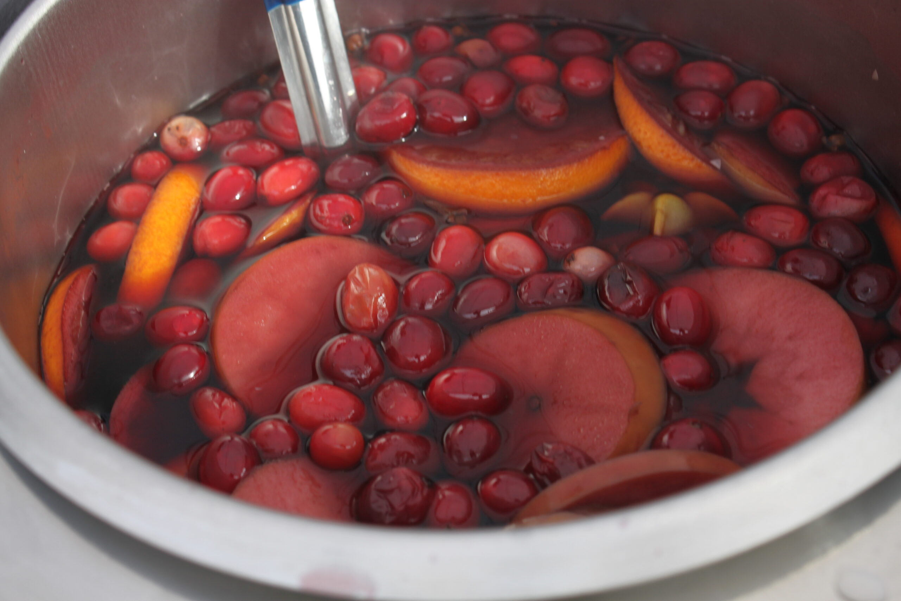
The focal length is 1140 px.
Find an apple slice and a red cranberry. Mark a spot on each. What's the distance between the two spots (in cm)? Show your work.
Apple slice: pixel (285, 315), depth ≈ 29.7 cm
Red cranberry: pixel (395, 498), depth ≈ 24.9 cm
Offset across the image ≈ 5.0 cm
Depth offset = 29.7 − 24.9 = 4.8 cm
Straight-line distance = √(offset across the image² + depth offset²) = √(5.0² + 4.8²) = 6.9 cm
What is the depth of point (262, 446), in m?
0.268
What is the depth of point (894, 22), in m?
0.322
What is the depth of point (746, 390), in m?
0.276
